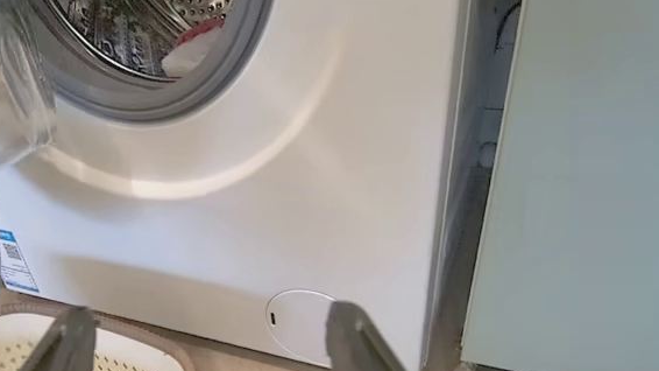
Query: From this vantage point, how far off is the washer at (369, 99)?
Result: 458 millimeters
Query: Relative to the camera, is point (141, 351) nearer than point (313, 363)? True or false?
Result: true
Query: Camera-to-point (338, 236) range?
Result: 537 millimeters
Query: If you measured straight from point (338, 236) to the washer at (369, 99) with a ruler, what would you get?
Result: 139 millimeters
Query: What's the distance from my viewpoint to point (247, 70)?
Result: 495 millimeters
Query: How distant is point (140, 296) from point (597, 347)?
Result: 486 millimeters
